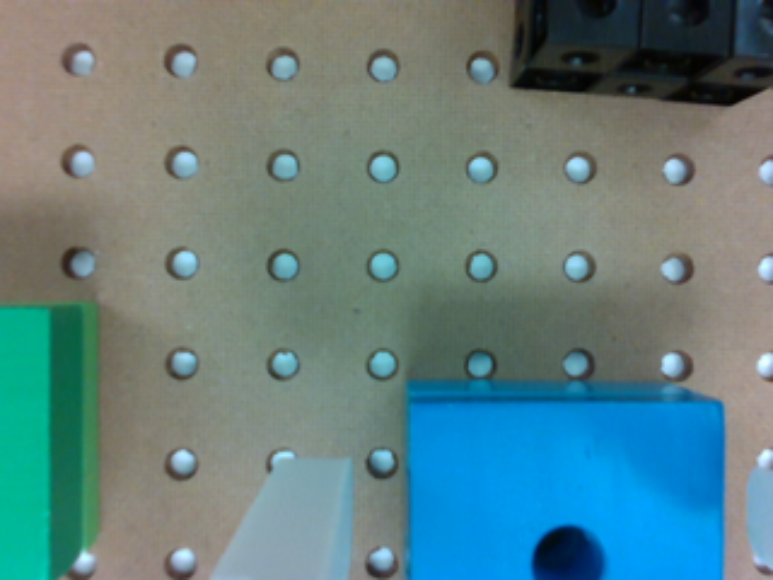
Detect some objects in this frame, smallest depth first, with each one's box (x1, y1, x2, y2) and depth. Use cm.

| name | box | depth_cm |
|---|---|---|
| black block | [512, 0, 643, 87] | 15.4 |
| black block | [623, 0, 734, 77] | 15.4 |
| green block | [0, 304, 99, 580] | 15.7 |
| blue block | [408, 382, 725, 580] | 16.1 |
| black block | [589, 72, 686, 99] | 18.0 |
| black block | [669, 82, 763, 106] | 18.3 |

